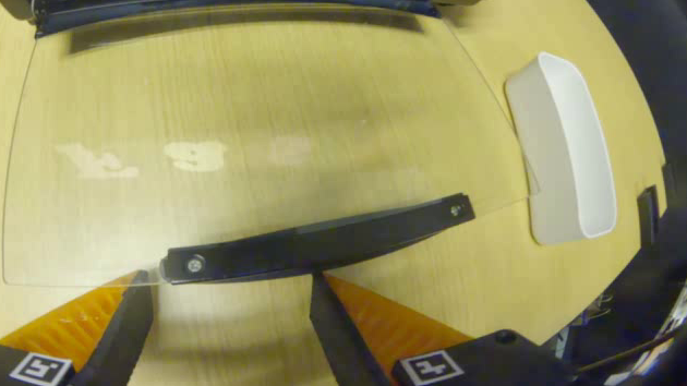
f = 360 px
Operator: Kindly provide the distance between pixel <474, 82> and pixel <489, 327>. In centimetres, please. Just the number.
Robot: 19.3
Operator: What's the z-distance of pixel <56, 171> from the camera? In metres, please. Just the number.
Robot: 0.133
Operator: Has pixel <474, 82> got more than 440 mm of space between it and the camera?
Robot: No.
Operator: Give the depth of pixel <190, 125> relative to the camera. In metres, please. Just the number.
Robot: 0.166
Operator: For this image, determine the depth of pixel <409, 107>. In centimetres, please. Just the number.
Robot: 21.7
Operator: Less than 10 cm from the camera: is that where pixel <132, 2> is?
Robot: No.
